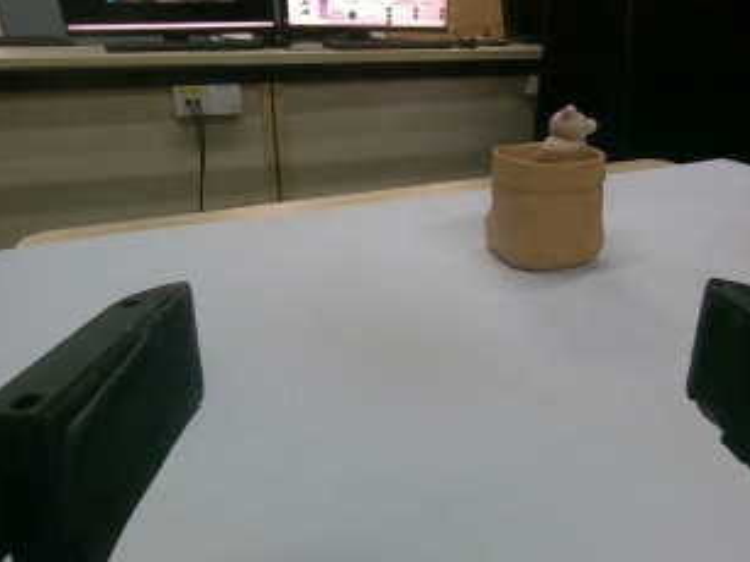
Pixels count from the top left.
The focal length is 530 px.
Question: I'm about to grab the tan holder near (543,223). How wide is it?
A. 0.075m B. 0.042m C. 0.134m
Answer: A

